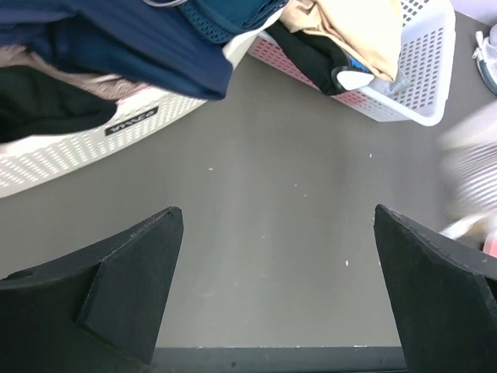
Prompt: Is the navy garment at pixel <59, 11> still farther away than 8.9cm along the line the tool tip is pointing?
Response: Yes.

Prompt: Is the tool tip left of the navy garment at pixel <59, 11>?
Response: No.

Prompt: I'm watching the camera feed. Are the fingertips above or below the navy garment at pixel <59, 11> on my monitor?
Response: Below.

